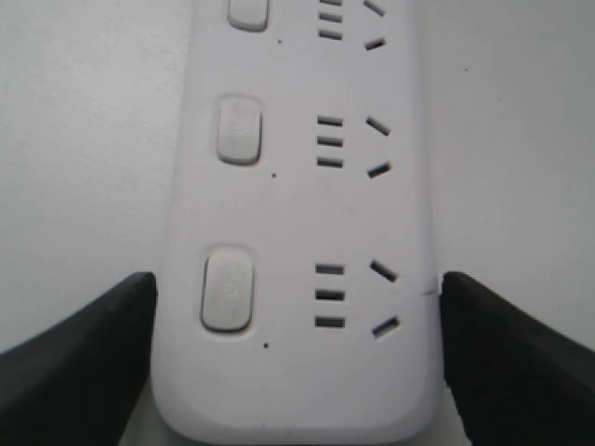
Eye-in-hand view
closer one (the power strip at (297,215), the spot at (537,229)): the power strip at (297,215)
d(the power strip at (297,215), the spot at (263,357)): 35 mm
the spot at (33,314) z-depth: 120 mm
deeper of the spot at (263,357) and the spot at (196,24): the spot at (196,24)
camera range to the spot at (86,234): 129 mm
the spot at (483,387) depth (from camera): 97 mm
